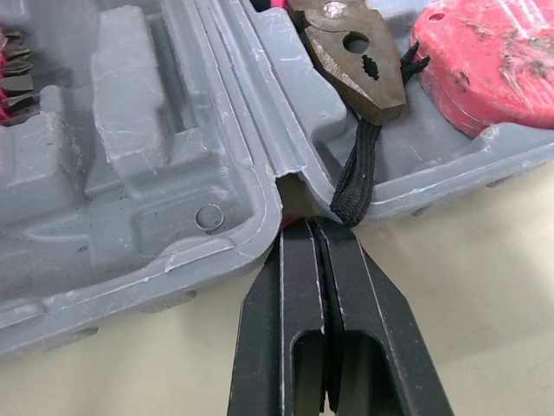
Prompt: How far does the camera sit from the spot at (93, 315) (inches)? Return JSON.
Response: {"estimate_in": 2.8}

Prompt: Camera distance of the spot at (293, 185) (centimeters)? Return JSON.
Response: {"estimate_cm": 9.4}

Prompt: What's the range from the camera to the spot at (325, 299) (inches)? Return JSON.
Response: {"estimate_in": 2.6}

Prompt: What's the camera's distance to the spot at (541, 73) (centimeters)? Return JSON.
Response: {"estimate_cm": 9.7}

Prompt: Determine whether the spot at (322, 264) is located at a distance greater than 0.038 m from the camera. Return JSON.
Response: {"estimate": true}

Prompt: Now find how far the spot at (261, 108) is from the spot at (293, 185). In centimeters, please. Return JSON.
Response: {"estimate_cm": 2.4}

